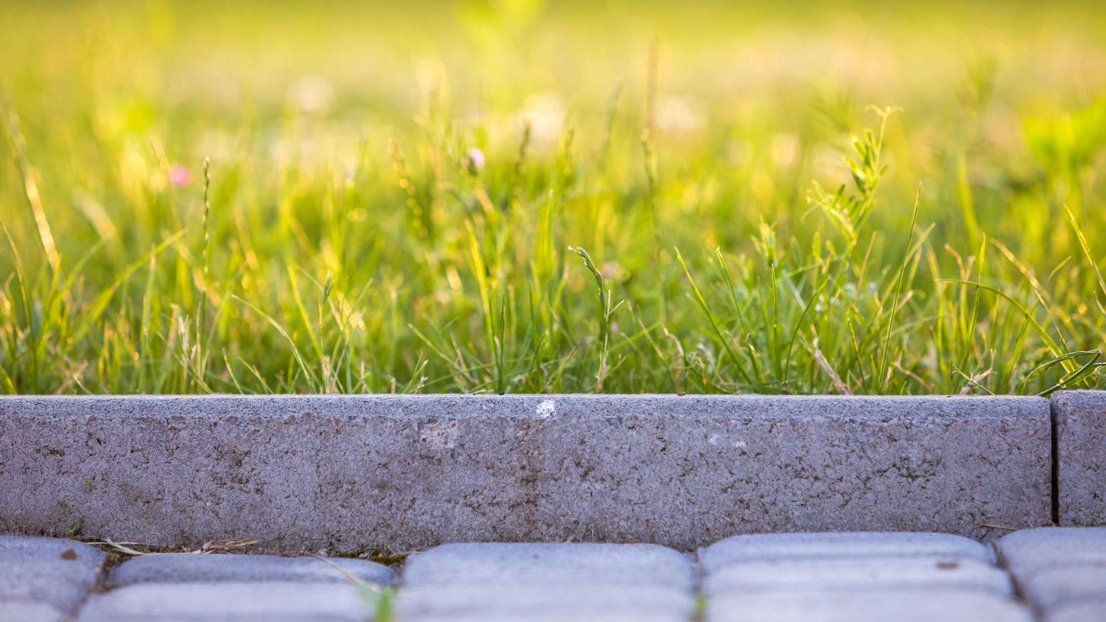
> Need depth of the paving stone at pixel (858, 574) from the camera. In metres, please. A rough figure will do. Answer in a sentence.
Seen from the camera, the paving stone at pixel (858, 574) lies at a depth of 0.67 m.
> Tell me the distance from the viewpoint to point (373, 464). In metres, please. A rough figure will do. Answer in a sentence.
The distance from the camera to point (373, 464) is 0.76 m.
> How far is point (696, 510) from me, looking through this camera in metres? A rough figure will do. Answer in a sentence.
The image puts point (696, 510) at a depth of 0.76 m.
> What distance is point (675, 514) from the camera at in metres? A rough figure will do. Answer in a sentence.
Point (675, 514) sits 0.76 m from the camera.
> How far away from the viewer does point (819, 442) sit in metres? A rough figure will do. Answer in a sentence.
Point (819, 442) lies at roughly 0.74 m from the camera.
> How far does point (373, 464) sit from the paving stone at pixel (858, 574) in metres? A rough figure will do. Answer in a sentence.
The straight-line distance between the paving stone at pixel (858, 574) and point (373, 464) is 0.35 m.
> What's the as-the-crow-flies distance from point (696, 510) to point (819, 442) in metres? A rough figure will do. Answer in a sentence.
The real-world distance between point (696, 510) and point (819, 442) is approximately 0.10 m.
